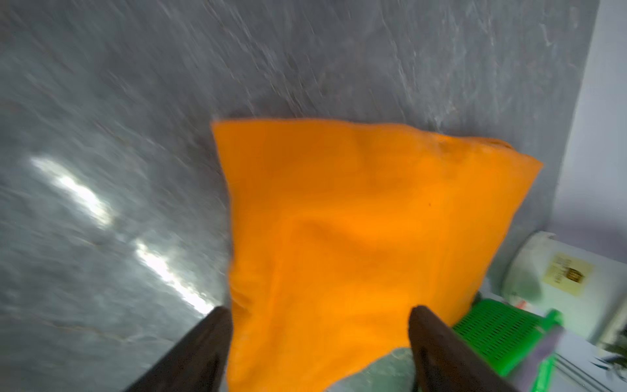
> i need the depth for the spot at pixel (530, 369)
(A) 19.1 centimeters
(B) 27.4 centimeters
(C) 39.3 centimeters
B
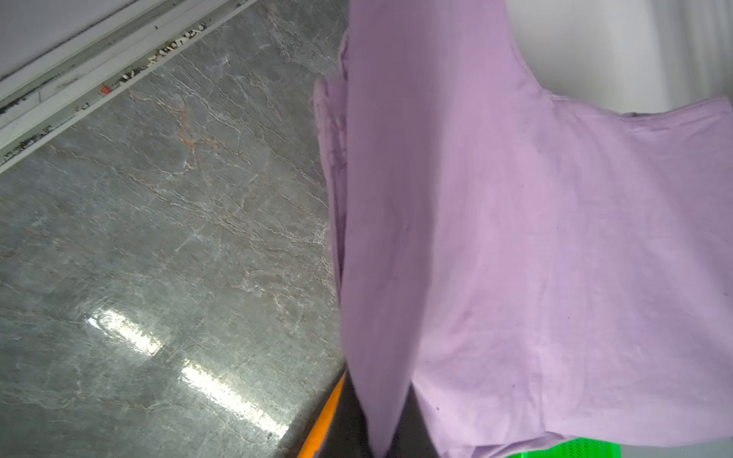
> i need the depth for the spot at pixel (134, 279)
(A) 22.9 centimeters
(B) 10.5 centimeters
A
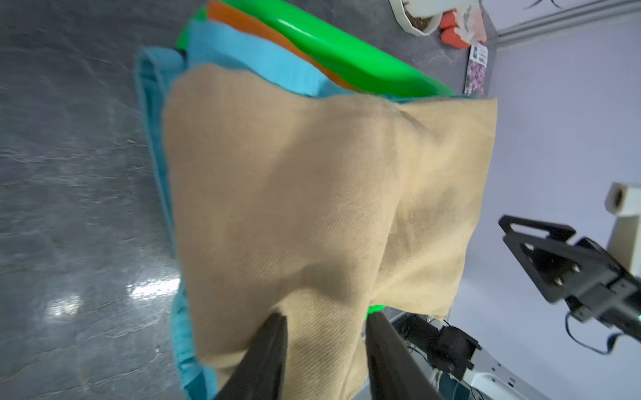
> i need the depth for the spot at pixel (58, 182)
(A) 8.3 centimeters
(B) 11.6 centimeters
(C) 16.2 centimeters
C
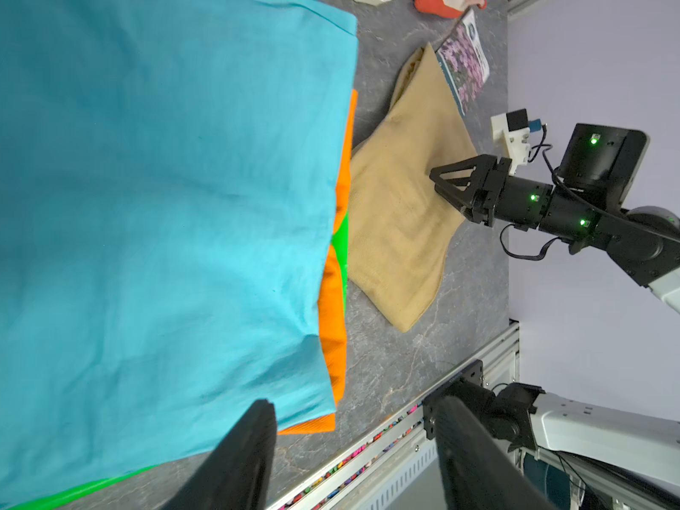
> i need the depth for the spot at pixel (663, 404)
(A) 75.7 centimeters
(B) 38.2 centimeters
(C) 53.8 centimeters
C
